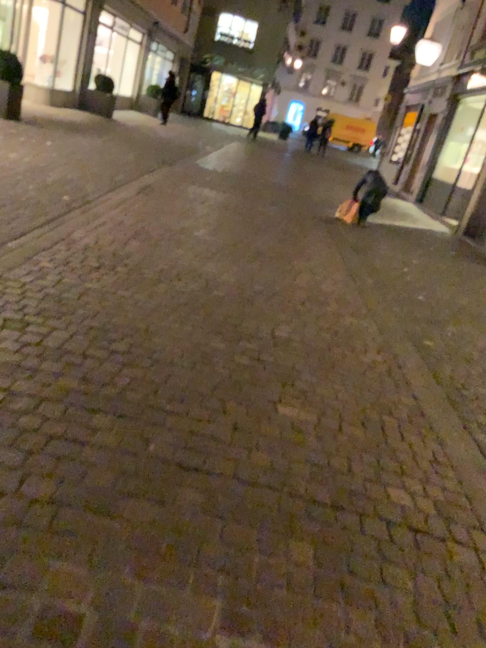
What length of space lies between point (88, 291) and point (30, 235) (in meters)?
1.15

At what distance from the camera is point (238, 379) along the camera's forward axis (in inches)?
109

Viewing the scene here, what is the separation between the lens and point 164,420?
7.41ft

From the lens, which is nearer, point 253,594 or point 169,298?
point 253,594

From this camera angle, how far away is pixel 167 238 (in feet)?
16.3

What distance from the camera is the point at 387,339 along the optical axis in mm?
4090

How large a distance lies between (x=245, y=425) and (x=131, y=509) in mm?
753

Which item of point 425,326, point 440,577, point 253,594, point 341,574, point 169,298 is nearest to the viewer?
point 253,594

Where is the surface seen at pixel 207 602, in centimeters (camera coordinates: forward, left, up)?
(149, 9, -78)

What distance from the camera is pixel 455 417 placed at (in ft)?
10.4

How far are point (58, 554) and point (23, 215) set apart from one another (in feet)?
12.2

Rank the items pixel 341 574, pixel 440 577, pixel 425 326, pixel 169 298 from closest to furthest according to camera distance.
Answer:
pixel 341 574
pixel 440 577
pixel 169 298
pixel 425 326

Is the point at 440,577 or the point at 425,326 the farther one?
the point at 425,326

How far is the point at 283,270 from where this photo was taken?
4922mm

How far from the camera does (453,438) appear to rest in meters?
2.92

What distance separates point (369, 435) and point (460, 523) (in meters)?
0.59

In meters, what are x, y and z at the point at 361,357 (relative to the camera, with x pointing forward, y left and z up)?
(3.61, -0.80, -0.27)

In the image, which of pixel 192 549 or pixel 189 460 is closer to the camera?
pixel 192 549

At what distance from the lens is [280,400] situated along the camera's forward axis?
106 inches

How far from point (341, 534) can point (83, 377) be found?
1273mm

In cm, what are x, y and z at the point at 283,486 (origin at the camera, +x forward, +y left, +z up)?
(206, -16, -64)

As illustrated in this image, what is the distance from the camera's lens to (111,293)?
3414mm

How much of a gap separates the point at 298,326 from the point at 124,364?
149 cm
